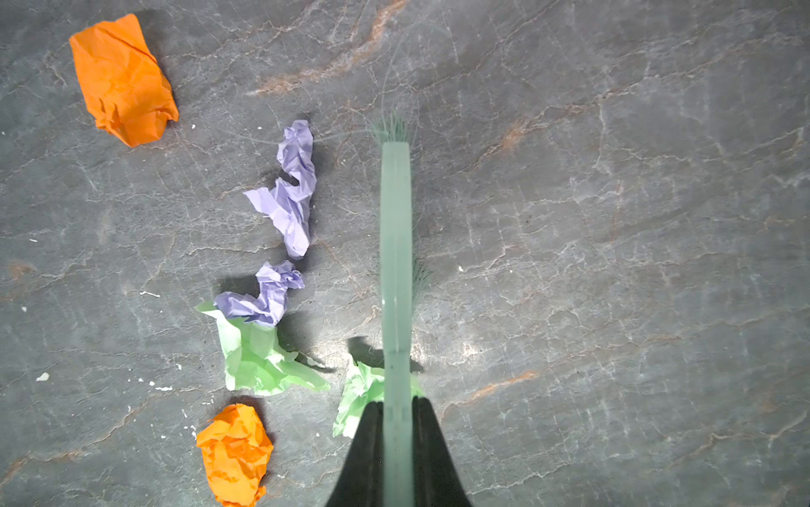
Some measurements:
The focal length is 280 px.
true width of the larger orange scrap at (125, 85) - 5 cm
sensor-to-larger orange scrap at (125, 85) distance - 18 cm
